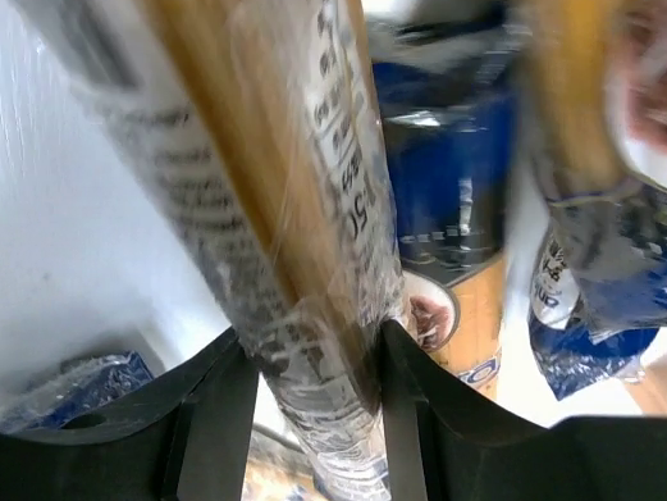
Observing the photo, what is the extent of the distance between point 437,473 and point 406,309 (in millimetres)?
87

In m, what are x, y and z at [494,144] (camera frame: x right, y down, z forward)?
(0.038, -0.025, 0.120)

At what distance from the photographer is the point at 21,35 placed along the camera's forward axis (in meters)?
0.10

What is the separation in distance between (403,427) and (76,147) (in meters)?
0.10

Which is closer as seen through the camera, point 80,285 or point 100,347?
point 80,285

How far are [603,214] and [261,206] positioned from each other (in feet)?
0.30

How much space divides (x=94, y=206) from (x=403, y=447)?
0.10m

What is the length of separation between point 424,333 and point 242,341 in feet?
0.23

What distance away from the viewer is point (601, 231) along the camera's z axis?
128 millimetres

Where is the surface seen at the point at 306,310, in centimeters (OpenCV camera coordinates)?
(-0.5, 1.1, 9.4)

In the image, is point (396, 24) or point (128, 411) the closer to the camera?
point (128, 411)

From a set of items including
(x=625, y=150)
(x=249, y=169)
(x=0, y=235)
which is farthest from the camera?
(x=0, y=235)

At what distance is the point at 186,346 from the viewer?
0.19 meters

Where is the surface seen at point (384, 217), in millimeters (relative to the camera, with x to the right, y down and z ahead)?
(11, -7, 112)

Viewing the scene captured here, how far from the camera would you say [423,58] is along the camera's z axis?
0.11 meters

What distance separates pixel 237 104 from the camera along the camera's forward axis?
2.56 inches

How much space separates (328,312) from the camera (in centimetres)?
9.8

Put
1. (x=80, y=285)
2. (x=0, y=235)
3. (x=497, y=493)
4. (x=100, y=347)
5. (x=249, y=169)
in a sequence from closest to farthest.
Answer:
(x=497, y=493) → (x=249, y=169) → (x=0, y=235) → (x=80, y=285) → (x=100, y=347)

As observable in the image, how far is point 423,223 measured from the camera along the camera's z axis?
132mm

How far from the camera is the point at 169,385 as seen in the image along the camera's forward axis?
0.09 m

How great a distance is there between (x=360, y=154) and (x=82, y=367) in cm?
13.3

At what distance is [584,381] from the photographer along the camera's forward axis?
219mm

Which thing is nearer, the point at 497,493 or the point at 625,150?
the point at 497,493
